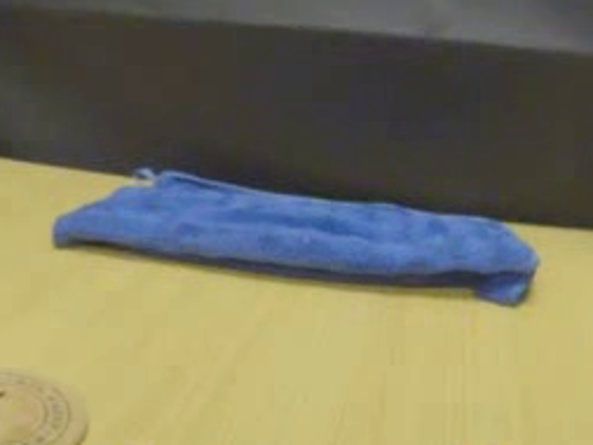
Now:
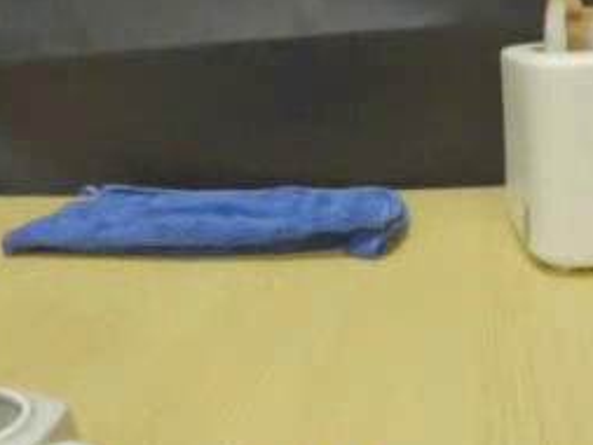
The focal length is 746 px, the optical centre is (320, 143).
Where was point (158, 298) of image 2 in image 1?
[272, 332]
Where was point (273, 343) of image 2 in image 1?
[449, 411]
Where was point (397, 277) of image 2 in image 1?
[544, 330]
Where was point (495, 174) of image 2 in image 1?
out of view
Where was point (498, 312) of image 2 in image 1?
out of view
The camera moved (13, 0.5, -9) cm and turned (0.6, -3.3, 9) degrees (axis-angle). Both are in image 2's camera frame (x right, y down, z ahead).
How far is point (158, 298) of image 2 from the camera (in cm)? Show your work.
Same point in image 1: (272, 332)
Lens distortion: too large to triangulate
Depth ≈ 50.2 cm
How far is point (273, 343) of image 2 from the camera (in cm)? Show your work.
Same point in image 1: (449, 411)
Lens distortion: too large to triangulate
Depth ≈ 41.4 cm
